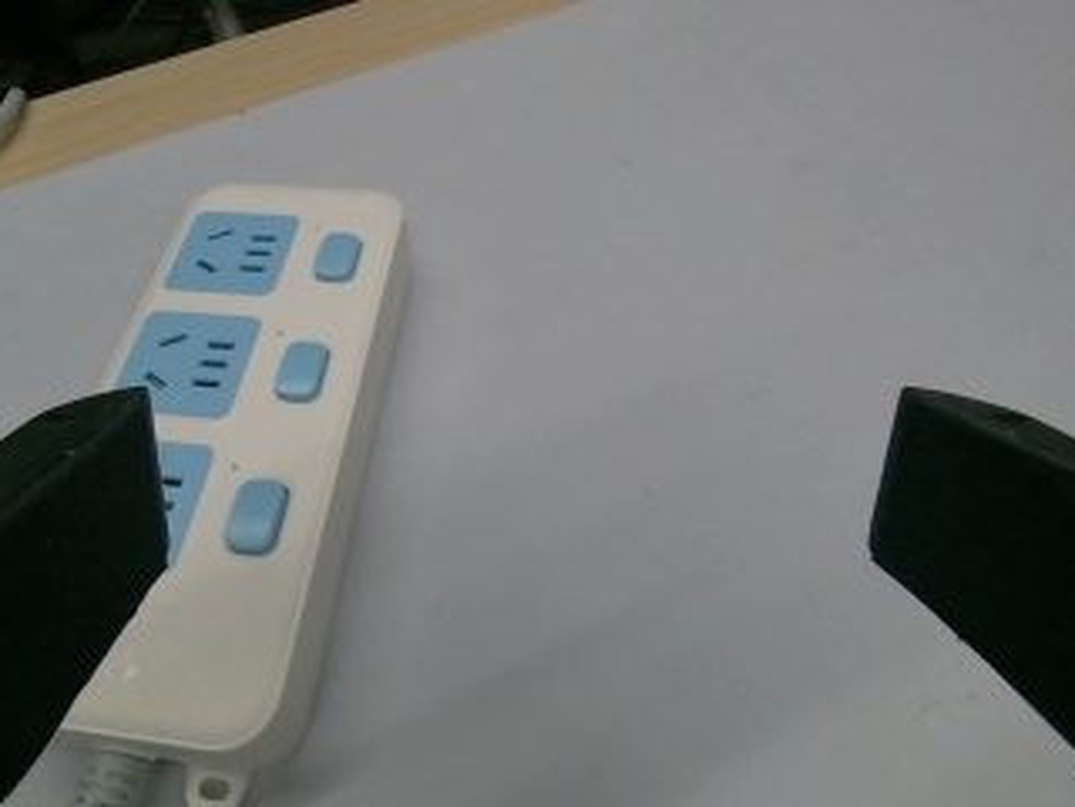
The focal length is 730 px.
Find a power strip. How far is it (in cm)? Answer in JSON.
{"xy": [256, 344], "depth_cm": 19.8}
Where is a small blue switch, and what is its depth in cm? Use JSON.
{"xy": [263, 495], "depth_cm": 17.0}
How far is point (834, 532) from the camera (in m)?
0.189
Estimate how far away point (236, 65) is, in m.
0.361
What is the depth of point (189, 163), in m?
0.289
